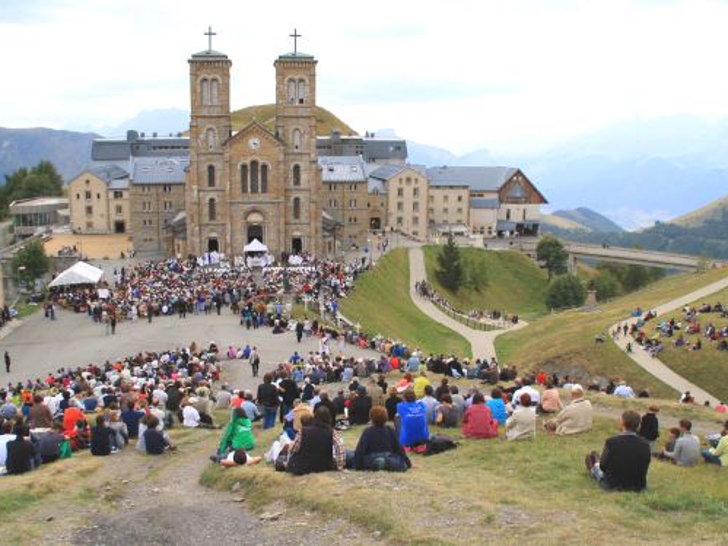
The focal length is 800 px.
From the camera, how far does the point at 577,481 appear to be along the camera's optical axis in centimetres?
1426

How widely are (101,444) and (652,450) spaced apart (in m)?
12.0

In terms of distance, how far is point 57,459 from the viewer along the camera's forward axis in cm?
1766

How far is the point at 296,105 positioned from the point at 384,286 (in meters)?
17.3

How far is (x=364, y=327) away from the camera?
49.1 meters

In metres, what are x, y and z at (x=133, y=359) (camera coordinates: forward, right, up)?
(30.63, -8.86, -3.34)

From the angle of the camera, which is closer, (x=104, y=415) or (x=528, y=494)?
(x=528, y=494)

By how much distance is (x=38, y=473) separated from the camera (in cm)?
1657

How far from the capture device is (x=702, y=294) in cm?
6224

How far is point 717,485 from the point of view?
1409 centimetres

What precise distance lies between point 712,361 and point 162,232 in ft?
180

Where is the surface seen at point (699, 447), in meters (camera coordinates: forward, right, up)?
(15.77, 6.65, -3.46)

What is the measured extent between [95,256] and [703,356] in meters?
54.6

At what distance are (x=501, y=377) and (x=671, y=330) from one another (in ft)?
80.8

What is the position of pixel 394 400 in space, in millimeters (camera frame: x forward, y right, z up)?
(18061, 694, -2895)

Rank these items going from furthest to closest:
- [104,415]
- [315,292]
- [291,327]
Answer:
1. [315,292]
2. [291,327]
3. [104,415]

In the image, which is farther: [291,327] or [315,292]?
[315,292]

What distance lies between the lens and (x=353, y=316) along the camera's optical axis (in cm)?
5094

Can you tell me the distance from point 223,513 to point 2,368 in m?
26.9

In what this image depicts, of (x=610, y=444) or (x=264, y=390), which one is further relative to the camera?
(x=264, y=390)

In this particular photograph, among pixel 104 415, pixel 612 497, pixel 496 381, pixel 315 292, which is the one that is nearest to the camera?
pixel 612 497

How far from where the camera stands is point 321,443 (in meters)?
14.6

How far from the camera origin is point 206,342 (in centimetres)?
3868
